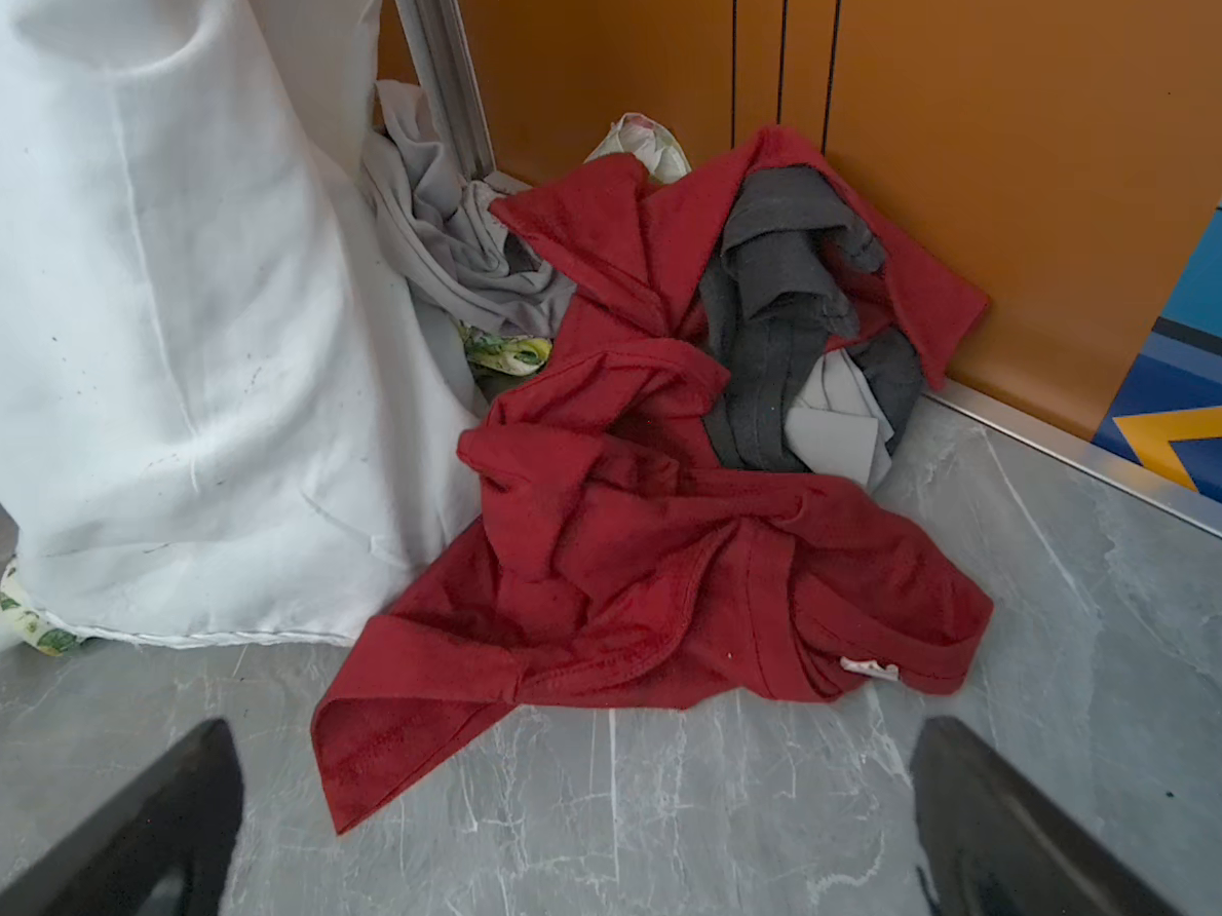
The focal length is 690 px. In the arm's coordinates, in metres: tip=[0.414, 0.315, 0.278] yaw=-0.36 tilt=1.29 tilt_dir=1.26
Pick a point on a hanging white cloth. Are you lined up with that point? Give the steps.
Hanging white cloth: at (92, 241)
Where the gripper would land if lowered straight down: below the picture
Gap right in the picture: about -0.167 m
Gap up in the picture: about 0.167 m
Picture right, in the arm's axes = (cos(yaw), sin(yaw)) = (cos(-0.36), sin(-0.36)) = (0.936, -0.352)
Picture up, in the arm's axes = (-sin(yaw), cos(yaw)) = (0.352, 0.936)
Move = gap right * picture right + gap up * picture up = -0.167 * (0.936, -0.352) + 0.167 * (0.352, 0.936) = (-0.098, 0.215) m
Target = tip + move = (0.414, 0.315) + (-0.098, 0.215) = (0.316, 0.530) m
Length of the move = sqrt((-0.098)^2 + 0.215^2) = 0.236 m
Lined up (within 0.02 m)? 0.236 >= 0.02, so no
